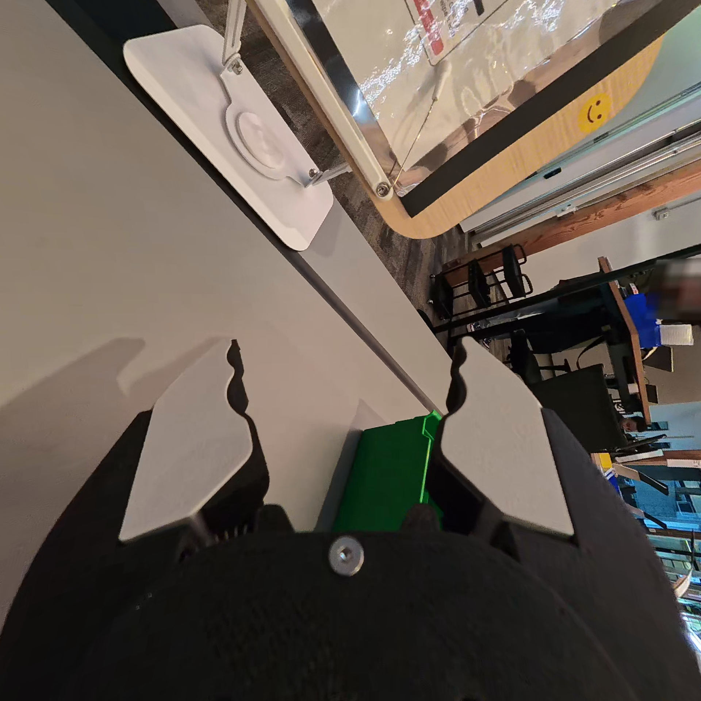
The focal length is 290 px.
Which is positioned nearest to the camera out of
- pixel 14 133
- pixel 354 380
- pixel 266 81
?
pixel 14 133

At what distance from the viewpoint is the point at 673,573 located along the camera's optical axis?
13.583 ft

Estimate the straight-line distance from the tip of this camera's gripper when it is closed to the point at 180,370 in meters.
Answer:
0.16

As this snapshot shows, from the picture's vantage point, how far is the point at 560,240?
8.129 ft

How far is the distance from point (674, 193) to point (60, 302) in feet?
10.73

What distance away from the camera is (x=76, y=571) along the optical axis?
2.03 inches

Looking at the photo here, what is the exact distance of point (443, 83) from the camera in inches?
8.63

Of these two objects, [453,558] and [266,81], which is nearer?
[453,558]

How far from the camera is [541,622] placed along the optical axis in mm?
43

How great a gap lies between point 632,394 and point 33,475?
315.5cm

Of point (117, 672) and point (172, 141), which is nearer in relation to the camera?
point (117, 672)

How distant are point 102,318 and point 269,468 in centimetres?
17.4

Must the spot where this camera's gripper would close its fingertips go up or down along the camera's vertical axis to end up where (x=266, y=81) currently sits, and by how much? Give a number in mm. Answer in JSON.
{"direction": "up", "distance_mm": 1422}

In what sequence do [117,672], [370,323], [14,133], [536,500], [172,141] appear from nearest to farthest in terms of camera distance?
[117,672] → [536,500] → [14,133] → [172,141] → [370,323]

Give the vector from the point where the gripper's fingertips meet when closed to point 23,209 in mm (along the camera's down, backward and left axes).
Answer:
(-80, -35, 199)

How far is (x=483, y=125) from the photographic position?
9.62 inches

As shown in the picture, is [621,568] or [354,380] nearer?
[621,568]

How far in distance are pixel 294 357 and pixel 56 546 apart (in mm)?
266

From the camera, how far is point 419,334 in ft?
1.91

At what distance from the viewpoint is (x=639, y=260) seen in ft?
14.17

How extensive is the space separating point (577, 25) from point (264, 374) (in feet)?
1.18

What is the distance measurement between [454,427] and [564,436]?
1.12 inches

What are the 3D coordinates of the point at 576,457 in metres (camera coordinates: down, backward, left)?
(0.026, -0.072, -0.055)

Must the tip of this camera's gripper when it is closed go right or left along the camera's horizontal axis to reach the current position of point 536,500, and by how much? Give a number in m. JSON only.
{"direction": "right", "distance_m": 0.041}

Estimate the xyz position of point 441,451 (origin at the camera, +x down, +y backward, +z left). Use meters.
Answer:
(0.025, -0.073, -0.023)

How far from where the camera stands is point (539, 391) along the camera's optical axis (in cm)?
116.9

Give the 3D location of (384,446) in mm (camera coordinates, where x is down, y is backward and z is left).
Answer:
(109, -334, -39)
